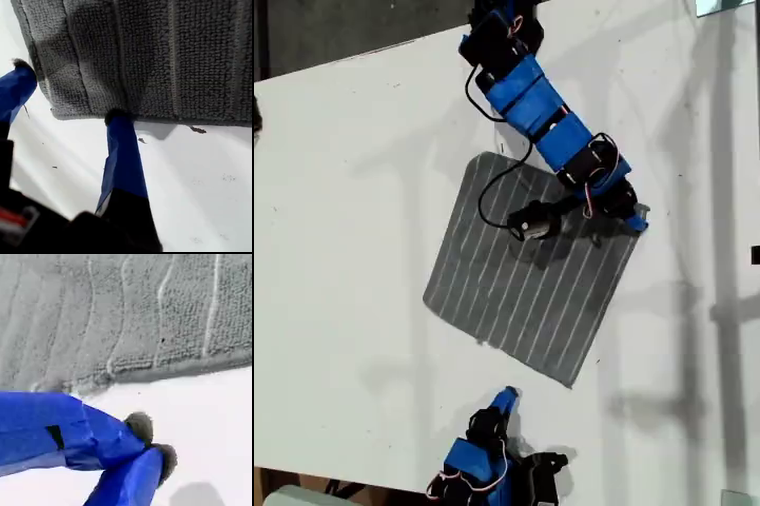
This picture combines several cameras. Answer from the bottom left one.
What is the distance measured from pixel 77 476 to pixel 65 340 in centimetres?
7.7

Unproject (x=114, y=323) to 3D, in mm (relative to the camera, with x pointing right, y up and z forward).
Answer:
(-5, 26, 228)

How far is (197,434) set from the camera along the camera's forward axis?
17.2 cm

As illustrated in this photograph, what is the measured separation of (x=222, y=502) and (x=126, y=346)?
8.9cm

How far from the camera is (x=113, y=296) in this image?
23.6cm

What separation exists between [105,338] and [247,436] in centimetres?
9.5

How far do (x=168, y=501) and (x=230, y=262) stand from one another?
0.097 meters

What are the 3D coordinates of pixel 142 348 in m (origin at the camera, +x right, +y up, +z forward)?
(0.007, 0.014, 0.207)

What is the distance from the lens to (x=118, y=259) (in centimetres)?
24.5

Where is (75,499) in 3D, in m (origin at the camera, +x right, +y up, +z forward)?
(-0.020, -0.049, 0.199)

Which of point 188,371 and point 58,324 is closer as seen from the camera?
point 188,371

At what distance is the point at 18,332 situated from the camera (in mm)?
288

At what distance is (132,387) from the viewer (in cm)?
20.6

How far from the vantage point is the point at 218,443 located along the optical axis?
16.3 centimetres

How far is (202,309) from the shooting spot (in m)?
0.190

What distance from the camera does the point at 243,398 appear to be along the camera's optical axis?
0.537ft

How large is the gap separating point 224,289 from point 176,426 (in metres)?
0.057

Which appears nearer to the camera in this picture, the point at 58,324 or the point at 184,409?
the point at 184,409

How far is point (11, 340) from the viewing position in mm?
290

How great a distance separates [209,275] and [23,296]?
139 mm
